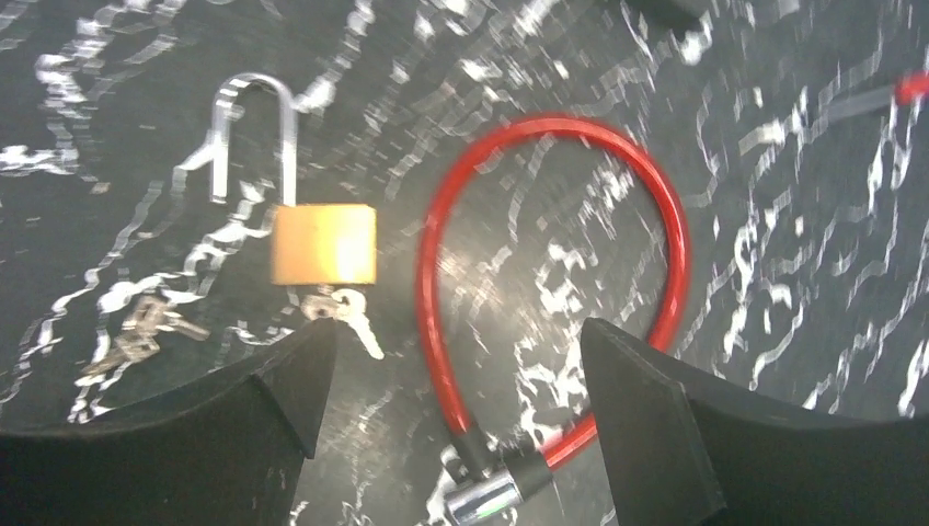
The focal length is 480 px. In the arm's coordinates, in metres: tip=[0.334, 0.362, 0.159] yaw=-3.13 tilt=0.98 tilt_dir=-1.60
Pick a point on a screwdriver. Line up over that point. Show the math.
Screwdriver: pixel (901, 93)
Going straight down, the gripper lands at: (434, 322)
Offset right in the picture ≈ 0.314 m
Offset up in the picture ≈ 0.150 m
Picture right, in the arm's axes = (cos(yaw), sin(yaw)) = (cos(-3.13), sin(-3.13)) = (-1.000, -0.012)
Picture up, in the arm's axes = (-sin(yaw), cos(yaw)) = (0.012, -1.000)
Move = offset right × picture right + offset up × picture up = 0.314 × (-1.000, -0.012) + 0.150 × (0.012, -1.000) = (-0.312, -0.154) m
New position = tip + move = (0.334, 0.362) + (-0.312, -0.154) = (0.022, 0.208) m
Distance to move = √((-0.312)² + (-0.154)²) = 0.348 m
Lined up before the move (within 0.02 m)? 0.348 ≥ 0.02, so no
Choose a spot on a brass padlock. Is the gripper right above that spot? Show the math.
Brass padlock: pixel (323, 235)
Going straight down, the gripper lands at: (434, 322)
Offset right in the picture ≈ -0.062 m
Offset up in the picture ≈ 0.049 m
Picture right, in the arm's axes = (cos(yaw), sin(yaw)) = (cos(-3.13), sin(-3.13)) = (-1.000, -0.012)
Picture up, in the arm's axes = (-sin(yaw), cos(yaw)) = (0.012, -1.000)
Move = offset right × picture right + offset up × picture up = -0.062 × (-1.000, -0.012) + 0.049 × (0.012, -1.000) = (0.063, -0.048) m
New position = tip + move = (0.334, 0.362) + (0.063, -0.048) = (0.397, 0.314) m
Distance to move = √(0.063² + (-0.048)²) = 0.079 m
Lined up (within 0.02 m)? 0.079 ≥ 0.02, so no
